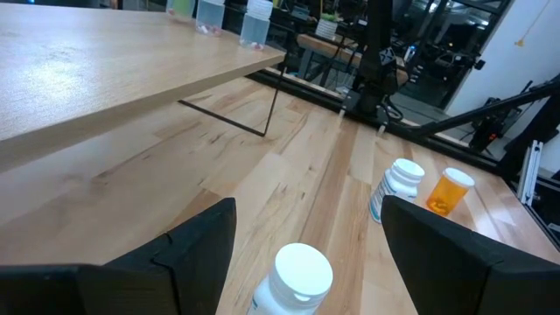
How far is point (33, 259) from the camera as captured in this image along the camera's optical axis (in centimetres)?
22.0

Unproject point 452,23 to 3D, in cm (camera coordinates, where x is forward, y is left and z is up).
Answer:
(329.6, -199.9, 162.2)

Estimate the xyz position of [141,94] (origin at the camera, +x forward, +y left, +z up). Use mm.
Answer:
(175, 88, 41)

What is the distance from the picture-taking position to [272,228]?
1.055ft

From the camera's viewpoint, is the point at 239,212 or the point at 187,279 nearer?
the point at 187,279

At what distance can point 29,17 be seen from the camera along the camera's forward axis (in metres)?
0.238

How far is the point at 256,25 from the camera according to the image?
36.4 centimetres

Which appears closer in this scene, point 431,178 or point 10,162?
point 10,162

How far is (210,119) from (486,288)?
488 millimetres

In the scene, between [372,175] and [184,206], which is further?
[372,175]

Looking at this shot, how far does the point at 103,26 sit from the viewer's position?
0.905 ft

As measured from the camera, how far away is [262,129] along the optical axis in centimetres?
53.4

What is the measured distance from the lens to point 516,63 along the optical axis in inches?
130.37

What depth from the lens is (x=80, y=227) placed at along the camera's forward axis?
25.3cm

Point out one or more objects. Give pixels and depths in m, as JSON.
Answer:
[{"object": "white bottle", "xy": [299, 273], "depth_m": 0.175}]

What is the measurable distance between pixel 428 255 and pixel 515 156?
77.5 centimetres

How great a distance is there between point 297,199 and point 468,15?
3.989 meters

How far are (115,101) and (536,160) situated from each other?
0.800 meters
